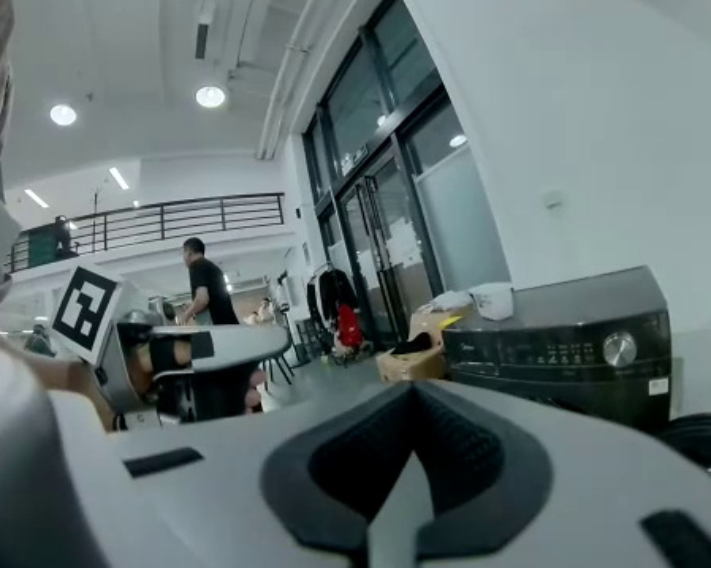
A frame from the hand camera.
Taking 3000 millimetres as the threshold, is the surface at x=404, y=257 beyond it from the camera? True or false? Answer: false
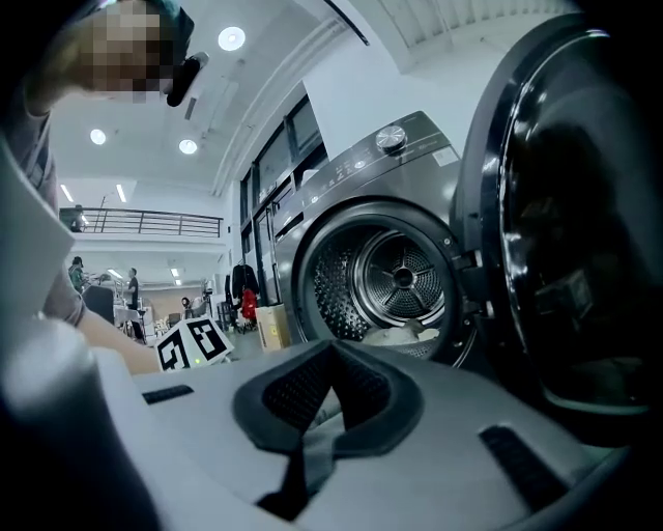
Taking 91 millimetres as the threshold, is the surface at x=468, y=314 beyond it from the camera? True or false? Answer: true
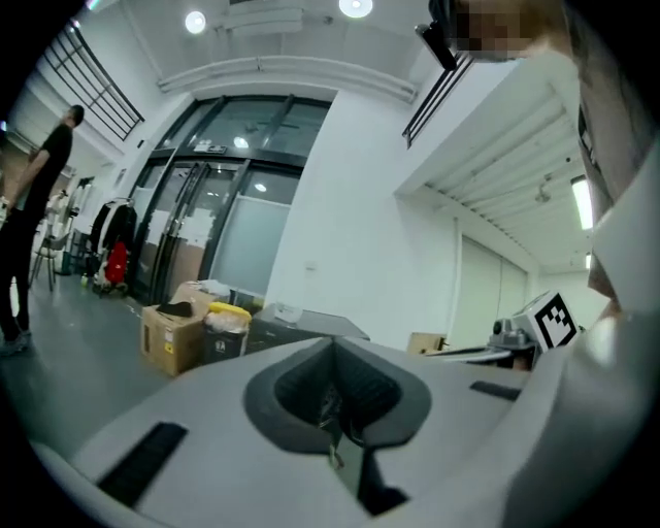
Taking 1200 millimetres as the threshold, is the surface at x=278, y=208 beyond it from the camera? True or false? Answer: true
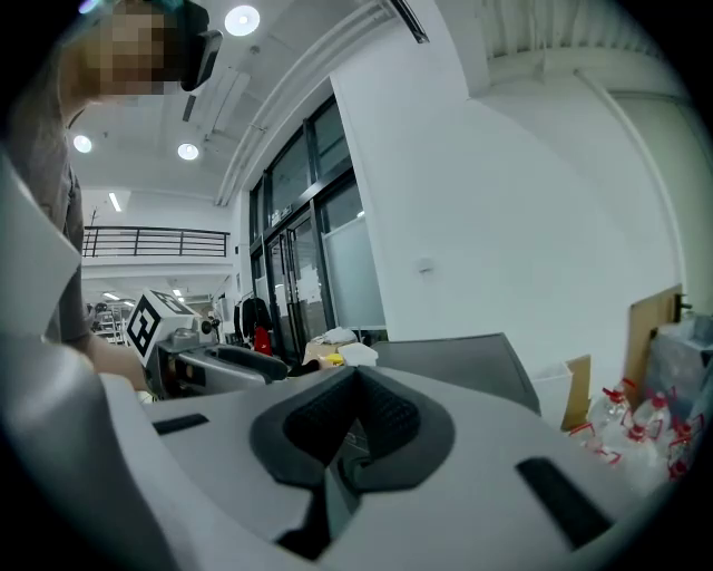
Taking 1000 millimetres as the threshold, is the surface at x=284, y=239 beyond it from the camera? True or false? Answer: true
